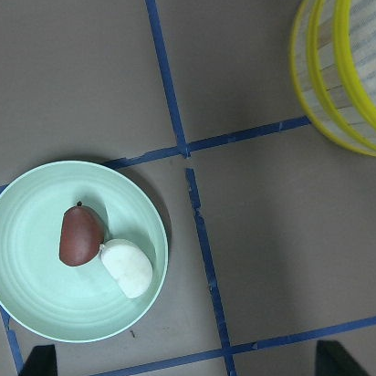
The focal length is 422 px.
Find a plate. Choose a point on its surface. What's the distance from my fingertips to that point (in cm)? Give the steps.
Where the fingertips would meet: at (182, 354), depth ≈ 16.0 cm
Plate: at (30, 266), depth ≈ 47.9 cm
Forward = object depth − fingertip depth = 47.9 − 16.0 = 31.9 cm
Right of the fingertips ≈ -15.0 cm
Down from the fingertips ≈ 1.6 cm
Total distance = √(forward² + right² + down²) = √(31.9² + (-15.0)² + 1.6²) = 35.3 cm
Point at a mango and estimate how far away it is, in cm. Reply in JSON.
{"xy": [80, 235], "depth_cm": 43.2}
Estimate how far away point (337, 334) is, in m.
0.488
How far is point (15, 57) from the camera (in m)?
0.450
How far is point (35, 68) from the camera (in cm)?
45.1
